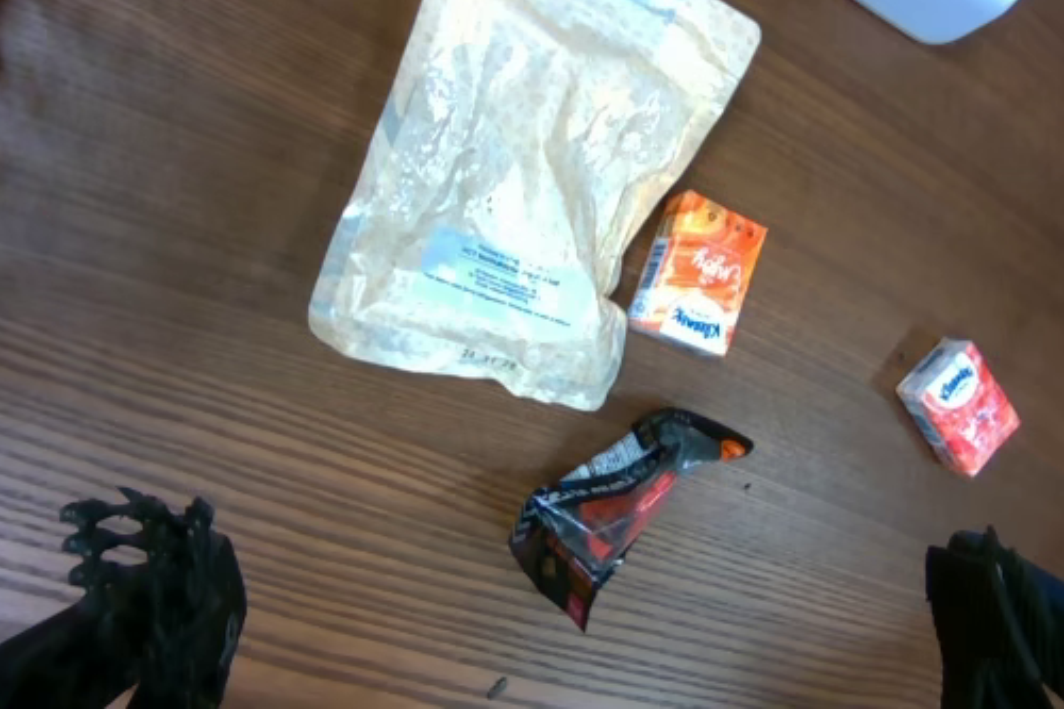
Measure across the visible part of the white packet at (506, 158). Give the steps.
Actual span ≈ 13.4 cm
Edge pixels: (383, 113), (650, 211)
Span in pixels = √((650 - 383)² + (211 - 113)²) = 284 px
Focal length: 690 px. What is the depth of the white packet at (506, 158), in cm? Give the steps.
Distance = focal length · actual span / span in pixels = 690 · 13.4 / 284 = 32.6 cm
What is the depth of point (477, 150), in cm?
31.4
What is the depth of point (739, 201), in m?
0.393
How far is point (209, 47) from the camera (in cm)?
29.1
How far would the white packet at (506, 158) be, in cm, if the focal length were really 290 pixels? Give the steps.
Distance = focal length · actual span / span in pixels = 290 · 13.4 / 284 = 13.7 cm
